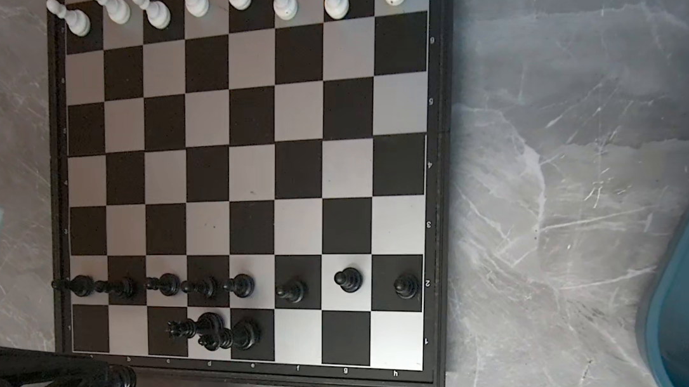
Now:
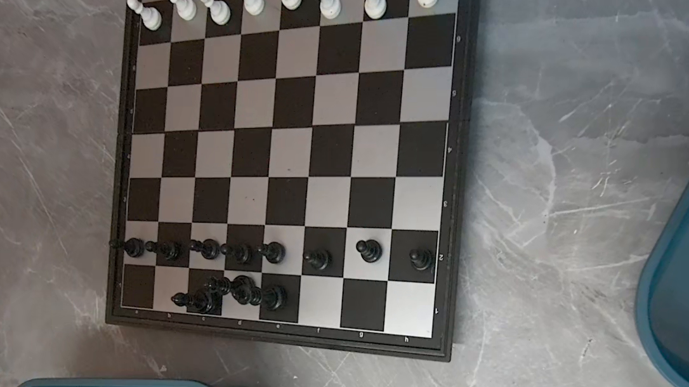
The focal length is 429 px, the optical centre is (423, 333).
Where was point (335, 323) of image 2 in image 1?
[316, 360]
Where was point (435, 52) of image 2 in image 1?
[407, 56]
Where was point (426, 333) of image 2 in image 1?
[416, 365]
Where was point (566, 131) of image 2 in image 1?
[554, 137]
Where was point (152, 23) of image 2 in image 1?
[80, 28]
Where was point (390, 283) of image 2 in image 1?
[374, 314]
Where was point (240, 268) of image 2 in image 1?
[205, 304]
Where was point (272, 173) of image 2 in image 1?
[233, 197]
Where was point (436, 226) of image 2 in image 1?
[420, 250]
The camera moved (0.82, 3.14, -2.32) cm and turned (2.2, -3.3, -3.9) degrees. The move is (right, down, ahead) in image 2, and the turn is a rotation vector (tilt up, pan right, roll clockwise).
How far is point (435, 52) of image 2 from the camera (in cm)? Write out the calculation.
Same point in image 1: (407, 56)
Lens distortion: small, but non-square pixels can throw off triangulation
Depth by eye: about 30.5 cm
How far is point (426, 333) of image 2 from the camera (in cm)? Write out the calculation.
Same point in image 1: (416, 365)
Lens distortion: small
Corrected for the turn = (416, 365) rotated by (-2.2, 3.3, 3.9) degrees = (438, 382)
Shift in y = 382 - 333 = 49 px
Pixels from centre = 382 - 333 = 49 px
Depth = (focal length * move down - pixels from centre * move ahead) / shift = (429 * 3.14 - 49 * (-2.32)) / 49 = (1347.06 - (-113.68)) / 49 = 1460.74 / 49 = 29.8 cm
